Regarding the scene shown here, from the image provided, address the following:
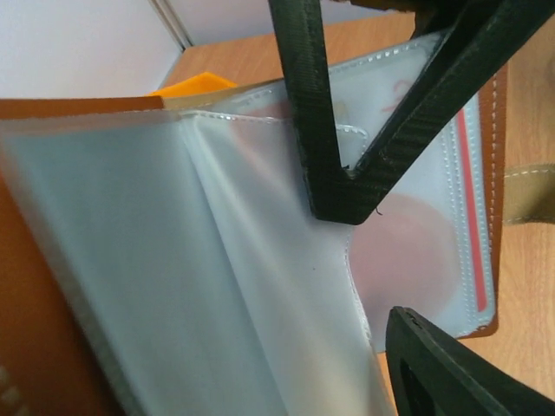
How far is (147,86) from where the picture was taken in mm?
748

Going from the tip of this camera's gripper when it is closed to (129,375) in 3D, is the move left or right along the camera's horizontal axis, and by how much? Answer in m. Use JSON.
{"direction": "left", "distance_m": 0.031}

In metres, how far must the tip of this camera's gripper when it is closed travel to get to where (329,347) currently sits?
0.017

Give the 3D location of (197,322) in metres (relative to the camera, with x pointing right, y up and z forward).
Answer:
(-0.019, -0.029, 0.083)

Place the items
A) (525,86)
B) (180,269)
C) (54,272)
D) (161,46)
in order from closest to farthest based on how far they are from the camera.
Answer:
(54,272)
(180,269)
(525,86)
(161,46)

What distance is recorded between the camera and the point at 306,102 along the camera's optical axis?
7.8 centimetres

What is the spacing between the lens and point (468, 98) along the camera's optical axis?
7.3cm

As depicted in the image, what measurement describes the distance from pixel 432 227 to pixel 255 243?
0.175 feet

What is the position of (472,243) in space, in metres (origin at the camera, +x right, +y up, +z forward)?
(0.060, -0.012, 0.103)

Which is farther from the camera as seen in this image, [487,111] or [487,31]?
[487,111]

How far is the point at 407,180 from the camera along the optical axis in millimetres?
96

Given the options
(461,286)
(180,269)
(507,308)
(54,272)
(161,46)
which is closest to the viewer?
(54,272)

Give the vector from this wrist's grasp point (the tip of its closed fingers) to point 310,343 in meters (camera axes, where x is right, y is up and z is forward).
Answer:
(0.010, -0.006, 0.001)

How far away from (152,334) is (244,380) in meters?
0.033

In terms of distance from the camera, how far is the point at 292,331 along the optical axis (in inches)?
3.77

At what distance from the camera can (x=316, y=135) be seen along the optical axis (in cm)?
8.1

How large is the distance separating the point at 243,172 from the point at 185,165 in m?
0.015

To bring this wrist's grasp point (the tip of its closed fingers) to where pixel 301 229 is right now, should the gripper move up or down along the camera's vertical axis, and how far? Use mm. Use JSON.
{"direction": "up", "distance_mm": 27}

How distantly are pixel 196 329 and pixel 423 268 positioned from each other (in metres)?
0.070

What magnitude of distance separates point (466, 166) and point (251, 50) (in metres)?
0.680

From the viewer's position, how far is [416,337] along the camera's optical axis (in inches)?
2.95

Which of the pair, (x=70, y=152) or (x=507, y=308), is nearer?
(x=70, y=152)

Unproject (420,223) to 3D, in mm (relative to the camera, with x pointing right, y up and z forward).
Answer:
(43, -5, 101)

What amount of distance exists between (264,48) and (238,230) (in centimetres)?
66.7

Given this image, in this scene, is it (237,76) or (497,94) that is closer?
(497,94)

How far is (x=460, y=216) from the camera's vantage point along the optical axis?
100 millimetres

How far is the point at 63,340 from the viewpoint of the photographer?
6.1cm
